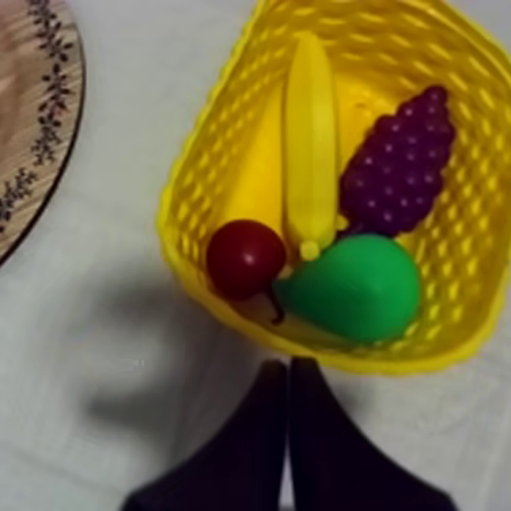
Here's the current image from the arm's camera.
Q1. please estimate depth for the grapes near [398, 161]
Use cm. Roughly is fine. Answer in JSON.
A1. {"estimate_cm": 32}

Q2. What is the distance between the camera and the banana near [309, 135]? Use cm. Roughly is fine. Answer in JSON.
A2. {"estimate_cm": 32}

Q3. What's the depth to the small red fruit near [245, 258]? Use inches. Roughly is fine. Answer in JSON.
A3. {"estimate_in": 11}

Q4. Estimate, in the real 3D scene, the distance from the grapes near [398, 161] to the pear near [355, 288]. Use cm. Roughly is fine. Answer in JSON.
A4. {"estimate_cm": 9}

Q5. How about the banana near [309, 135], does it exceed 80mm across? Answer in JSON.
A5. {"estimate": false}

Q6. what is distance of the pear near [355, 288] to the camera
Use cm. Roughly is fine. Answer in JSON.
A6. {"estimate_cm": 28}

